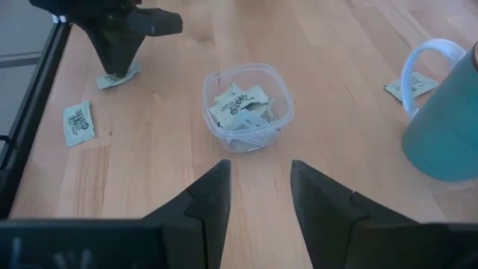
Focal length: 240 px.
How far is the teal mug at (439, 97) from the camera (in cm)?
23.3
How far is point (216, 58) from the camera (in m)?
0.352
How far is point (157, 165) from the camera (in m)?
0.263
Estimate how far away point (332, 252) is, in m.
0.068
